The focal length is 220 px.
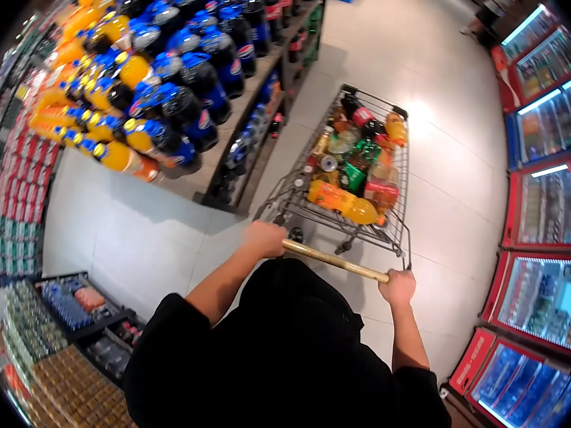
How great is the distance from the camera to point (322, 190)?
0.742 metres

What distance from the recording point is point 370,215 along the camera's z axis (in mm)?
721

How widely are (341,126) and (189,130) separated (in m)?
0.654

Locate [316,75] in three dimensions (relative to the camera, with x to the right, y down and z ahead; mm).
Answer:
(265, -1237, 1653)

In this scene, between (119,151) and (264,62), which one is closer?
(119,151)

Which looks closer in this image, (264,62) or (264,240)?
(264,240)

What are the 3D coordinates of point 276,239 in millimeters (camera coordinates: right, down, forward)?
(-22, 68, 572)

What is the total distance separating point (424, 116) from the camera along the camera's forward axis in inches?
70.48

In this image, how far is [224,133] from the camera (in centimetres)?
71.9

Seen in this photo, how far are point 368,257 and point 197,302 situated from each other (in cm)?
145.2

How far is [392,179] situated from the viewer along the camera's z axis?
76.3cm

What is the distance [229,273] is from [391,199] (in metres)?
0.623

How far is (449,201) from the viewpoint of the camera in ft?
7.549

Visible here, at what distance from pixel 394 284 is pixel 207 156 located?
74.0 centimetres

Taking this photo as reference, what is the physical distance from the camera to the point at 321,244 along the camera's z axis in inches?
60.92

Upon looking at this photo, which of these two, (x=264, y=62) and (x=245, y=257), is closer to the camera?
(x=245, y=257)

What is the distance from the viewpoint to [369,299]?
142.3cm

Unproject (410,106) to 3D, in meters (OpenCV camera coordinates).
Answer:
(1.267, -1.111, 1.782)

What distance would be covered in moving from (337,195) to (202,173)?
18.60 inches

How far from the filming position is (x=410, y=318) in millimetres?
485

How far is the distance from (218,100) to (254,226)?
0.418m
